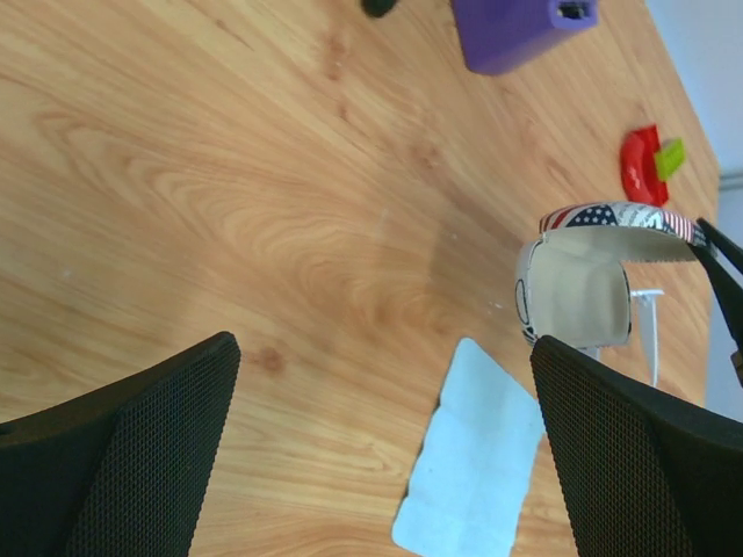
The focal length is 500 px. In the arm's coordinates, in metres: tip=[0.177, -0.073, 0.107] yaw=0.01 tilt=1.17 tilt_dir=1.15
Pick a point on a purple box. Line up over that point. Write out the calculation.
Purple box: pixel (510, 29)
Going straight down, the gripper lands at: (219, 341)
Offset right in the picture ≈ 0.170 m
Offset up in the picture ≈ 0.211 m
Picture right, in the arm's axes = (cos(yaw), sin(yaw)) = (cos(0.01), sin(0.01)) = (1.000, 0.010)
Picture up, in the arm's axes = (-sin(yaw), cos(yaw)) = (-0.010, 1.000)
Move = offset right × picture right + offset up × picture up = 0.170 × (1.000, 0.010) + 0.211 × (-0.010, 1.000) = (0.168, 0.213) m
Target = tip + move = (0.177, -0.073) + (0.168, 0.213) = (0.345, 0.140) m
Distance to move = √(0.168² + 0.213²) = 0.271 m
Lined up already (within 0.02 m)? 0.271 ≥ 0.02, so no
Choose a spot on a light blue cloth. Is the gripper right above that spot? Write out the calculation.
Light blue cloth: pixel (471, 470)
Going straight down, the gripper lands at: (219, 341)
Offset right in the picture ≈ 0.191 m
Offset up in the picture ≈ -0.086 m
Picture right, in the arm's axes = (cos(yaw), sin(yaw)) = (cos(0.01), sin(0.01)) = (1.000, 0.010)
Picture up, in the arm's axes = (-sin(yaw), cos(yaw)) = (-0.010, 1.000)
Move = offset right × picture right + offset up × picture up = 0.191 × (1.000, 0.010) + (-0.086) × (-0.010, 1.000) = (0.192, -0.084) m
Target = tip + move = (0.177, -0.073) + (0.192, -0.084) = (0.369, -0.157) m
Distance to move = √(0.192² + (-0.084)²) = 0.210 m
Lined up (within 0.02 m)? 0.210 ≥ 0.02, so no
